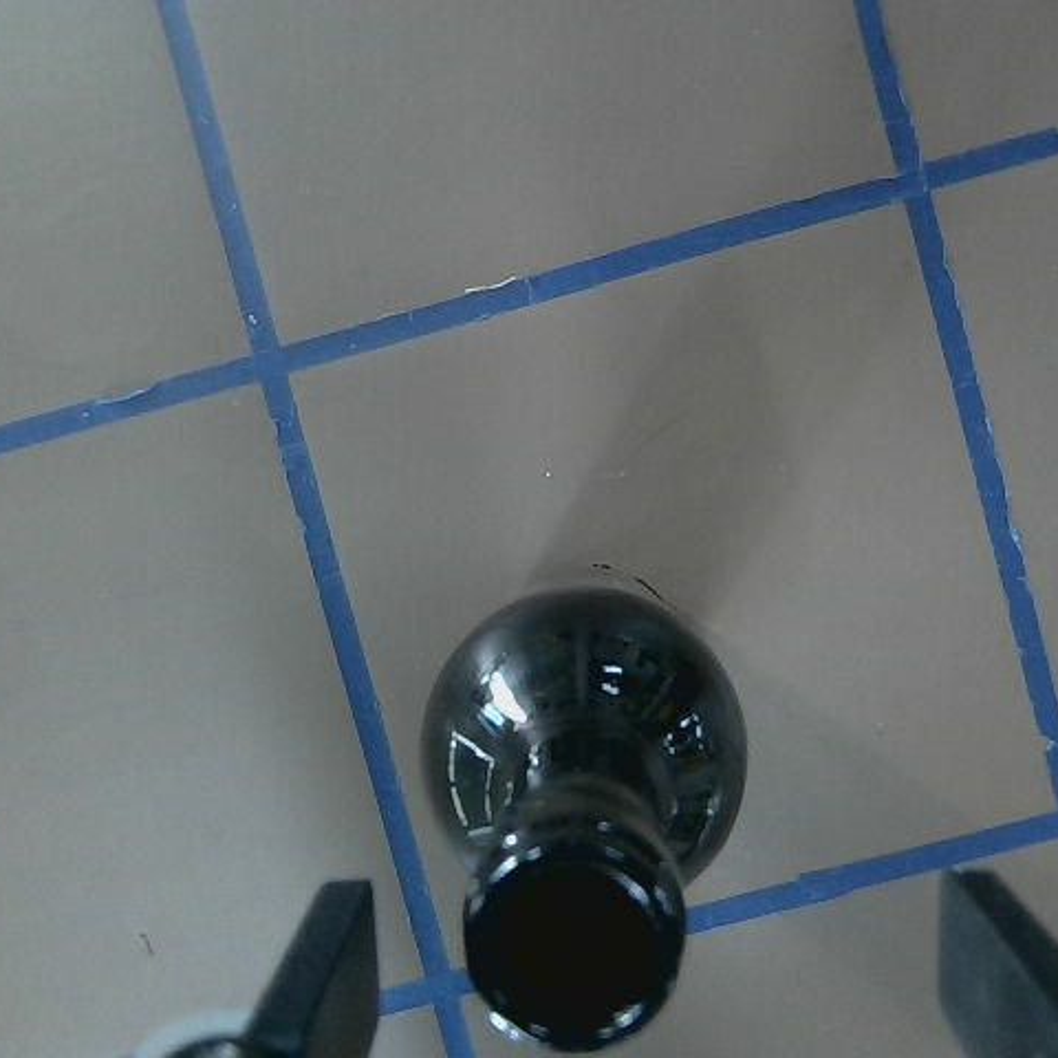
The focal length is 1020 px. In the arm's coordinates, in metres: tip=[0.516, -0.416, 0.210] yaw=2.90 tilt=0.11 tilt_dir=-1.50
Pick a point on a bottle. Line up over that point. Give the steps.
Bottle: at (583, 721)
Spot straight below the gripper: (653, 905)
Error right in the image ~ -0.011 m
Error up in the image ~ 0.023 m
Image right, in the arm's axes = (cos(yaw), sin(yaw)) = (cos(2.90), sin(2.90)) = (-0.971, 0.239)
Image up, in the arm's axes = (-sin(yaw), cos(yaw)) = (-0.239, -0.971)
Move = error right * image right + error up * image up = -0.011 * (-0.971, 0.239) + 0.023 * (-0.239, -0.971) = (0.005, -0.025) m
Target = tip + move = (0.516, -0.416) + (0.005, -0.025) = (0.521, -0.441) m
Length of the move = sqrt(0.005**2 + (-0.025)**2) = 0.025 m
Lined up before the move (within 0.02 m)? 0.025 >= 0.02, so no
